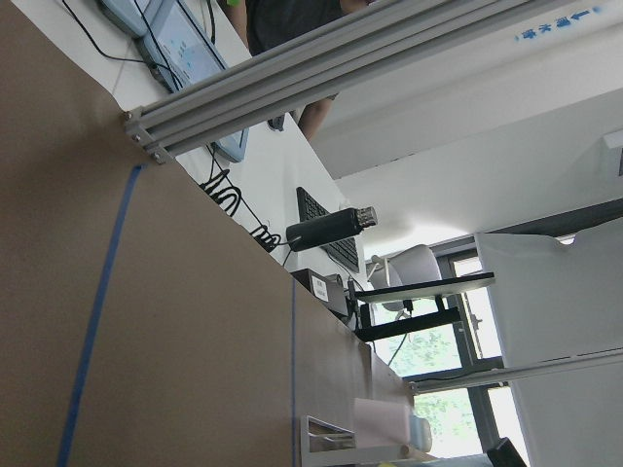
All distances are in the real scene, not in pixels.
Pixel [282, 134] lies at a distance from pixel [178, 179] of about 69 cm.
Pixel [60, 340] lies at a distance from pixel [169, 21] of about 68 cm.
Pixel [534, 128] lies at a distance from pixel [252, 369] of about 207 cm.
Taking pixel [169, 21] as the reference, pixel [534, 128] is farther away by 133 cm.
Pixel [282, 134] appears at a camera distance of 125 cm.
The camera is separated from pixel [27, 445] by 34 cm.
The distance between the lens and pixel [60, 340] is 39 cm.
